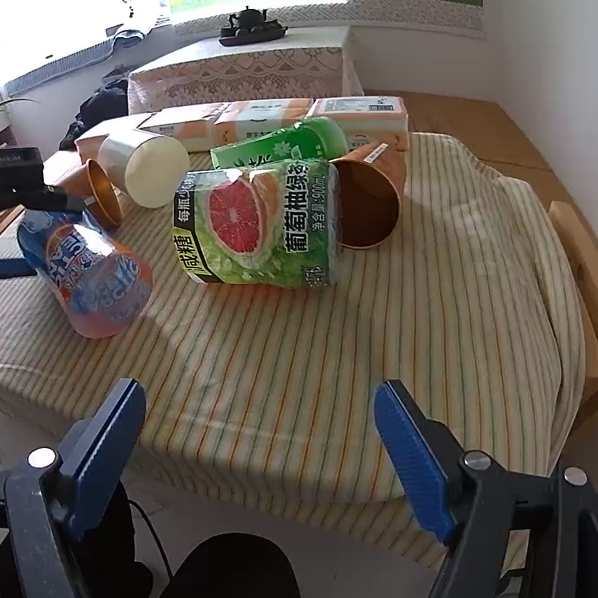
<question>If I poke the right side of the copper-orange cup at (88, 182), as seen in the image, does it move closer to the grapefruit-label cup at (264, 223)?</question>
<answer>No</answer>
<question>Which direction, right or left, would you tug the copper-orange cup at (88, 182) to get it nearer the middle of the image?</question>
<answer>Right</answer>
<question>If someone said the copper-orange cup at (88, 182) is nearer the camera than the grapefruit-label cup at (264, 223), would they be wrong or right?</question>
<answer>Wrong</answer>
